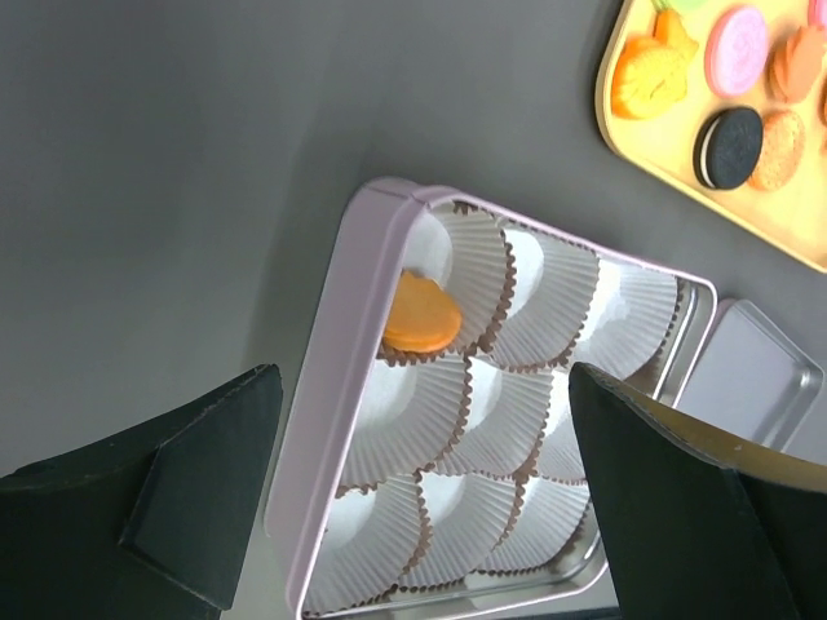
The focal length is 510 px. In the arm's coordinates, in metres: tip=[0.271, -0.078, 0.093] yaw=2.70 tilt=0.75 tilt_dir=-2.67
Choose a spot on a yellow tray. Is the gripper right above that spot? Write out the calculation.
Yellow tray: at (788, 218)
Spot straight below the gripper: (333, 307)
Gap right in the picture ~ 0.337 m
Gap up in the picture ~ 0.018 m
Picture right, in the arm's axes = (cos(yaw), sin(yaw)) = (cos(2.70), sin(2.70)) = (-0.904, 0.427)
Picture up, in the arm's axes = (-sin(yaw), cos(yaw)) = (-0.427, -0.904)
Move = gap right * picture right + gap up * picture up = 0.337 * (-0.904, 0.427) + 0.018 * (-0.427, -0.904) = (-0.312, 0.128) m
New position = tip + move = (0.271, -0.078) + (-0.312, 0.128) = (-0.041, 0.050) m
Distance to move = sqrt((-0.312)**2 + 0.128**2) = 0.337 m
Lined up (within 0.02 m)? 0.337 >= 0.02, so no
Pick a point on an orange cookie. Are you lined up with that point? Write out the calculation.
Orange cookie: at (423, 323)
Spot straight below the gripper: (333, 307)
Gap right in the picture ~ 0.022 m
Gap up in the picture ~ 0.000 m
Picture right, in the arm's axes = (cos(yaw), sin(yaw)) = (cos(2.70), sin(2.70)) = (-0.904, 0.427)
Picture up, in the arm's axes = (-sin(yaw), cos(yaw)) = (-0.427, -0.904)
Move = gap right * picture right + gap up * picture up = 0.022 * (-0.904, 0.427) + 0.000 * (-0.427, -0.904) = (-0.020, 0.009) m
New position = tip + move = (0.271, -0.078) + (-0.020, 0.009) = (0.251, -0.069) m
Distance to move = sqrt((-0.020)**2 + 0.009**2) = 0.022 m
Lined up (within 0.02 m)? 0.022 >= 0.02, so no
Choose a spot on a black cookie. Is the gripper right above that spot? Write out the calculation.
Black cookie: at (730, 136)
Spot straight below the gripper: (333, 307)
Gap right in the picture ~ 0.231 m
Gap up in the picture ~ 0.071 m
Picture right, in the arm's axes = (cos(yaw), sin(yaw)) = (cos(2.70), sin(2.70)) = (-0.904, 0.427)
Picture up, in the arm's axes = (-sin(yaw), cos(yaw)) = (-0.427, -0.904)
Move = gap right * picture right + gap up * picture up = 0.231 * (-0.904, 0.427) + 0.071 * (-0.427, -0.904) = (-0.239, 0.034) m
New position = tip + move = (0.271, -0.078) + (-0.239, 0.034) = (0.032, -0.044) m
Distance to move = sqrt((-0.239)**2 + 0.034**2) = 0.241 m
Lined up (within 0.02 m)? 0.241 >= 0.02, so no
